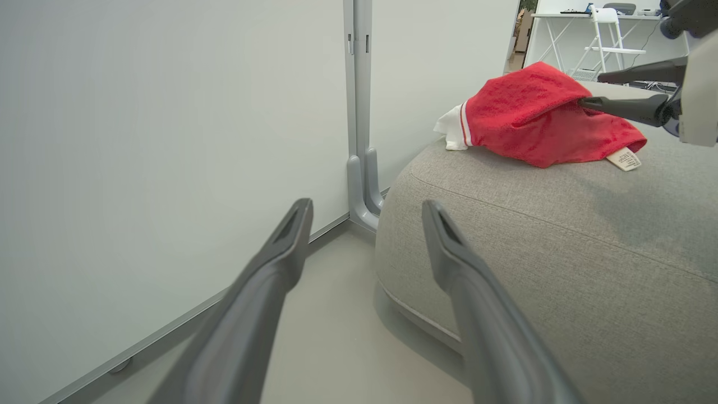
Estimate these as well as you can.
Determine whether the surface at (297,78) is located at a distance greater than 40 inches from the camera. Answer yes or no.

no

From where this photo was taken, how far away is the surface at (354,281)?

24.9 inches

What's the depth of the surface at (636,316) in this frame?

9.7 inches

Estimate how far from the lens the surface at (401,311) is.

18.9 inches

